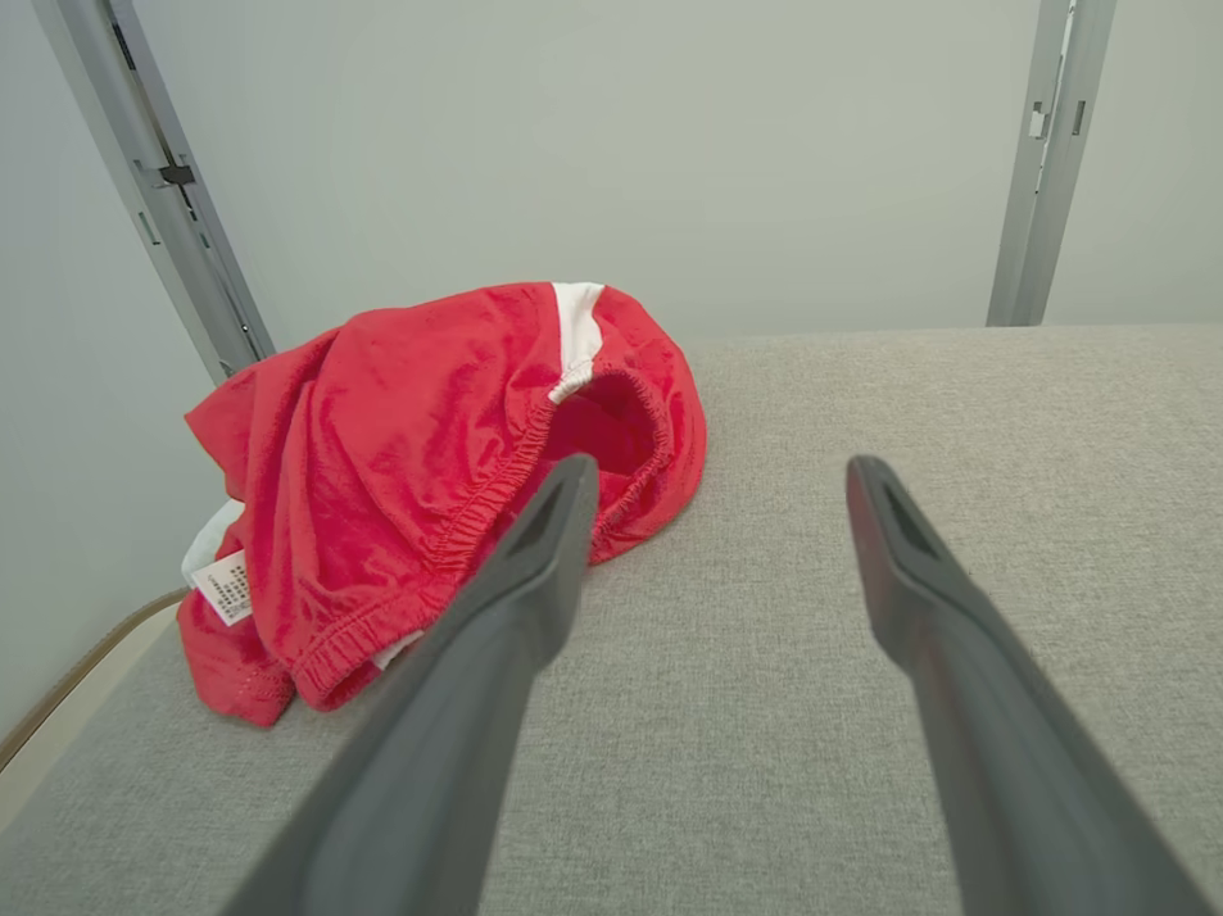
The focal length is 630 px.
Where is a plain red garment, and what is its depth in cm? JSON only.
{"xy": [385, 438], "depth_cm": 27.2}
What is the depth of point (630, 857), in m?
0.199
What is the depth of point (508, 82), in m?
0.680
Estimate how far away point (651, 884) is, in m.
0.193
